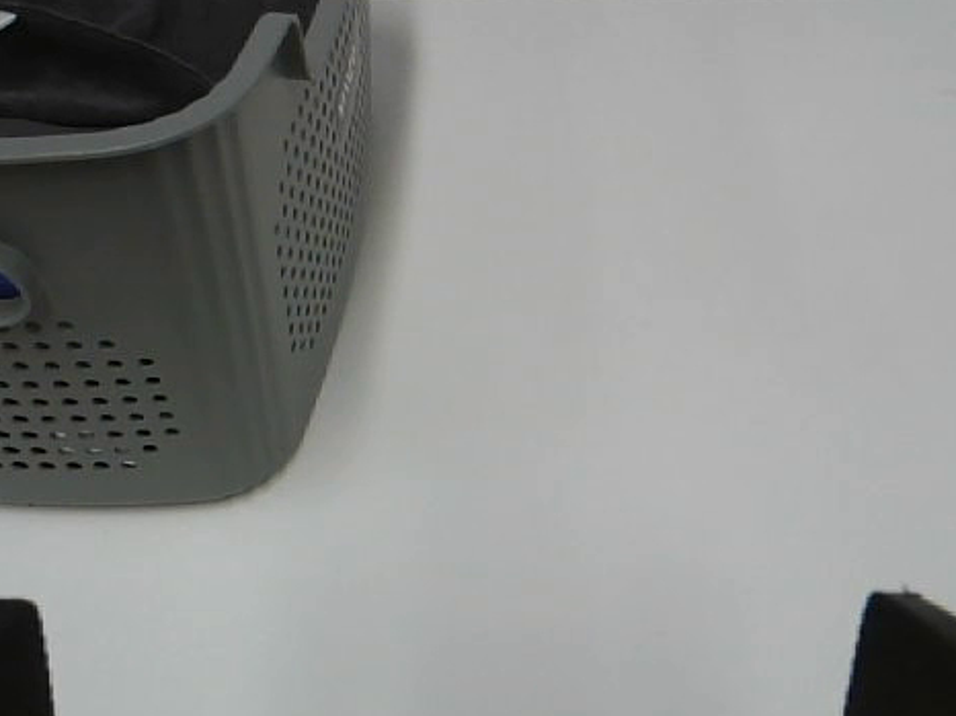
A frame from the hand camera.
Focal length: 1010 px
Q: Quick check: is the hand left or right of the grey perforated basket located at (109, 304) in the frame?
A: right
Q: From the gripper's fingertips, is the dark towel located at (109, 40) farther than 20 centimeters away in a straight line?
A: yes
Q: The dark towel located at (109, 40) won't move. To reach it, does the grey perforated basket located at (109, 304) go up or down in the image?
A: up
